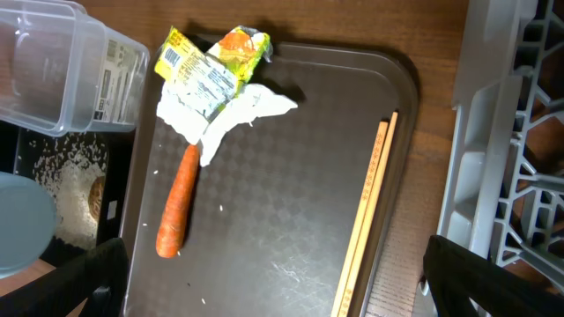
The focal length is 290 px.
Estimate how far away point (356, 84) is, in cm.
26.4
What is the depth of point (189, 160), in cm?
31.8
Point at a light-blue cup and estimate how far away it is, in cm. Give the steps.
Pixel: (28, 208)
Edges: (28, 179), (28, 266)
Span in the image = 266 - 179 = 87 px
True span: about 8.8 cm
Distance = focal length * true span / span in the image = 290 * 8.8 / 87 = 29.3 cm
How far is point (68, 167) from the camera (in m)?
0.417
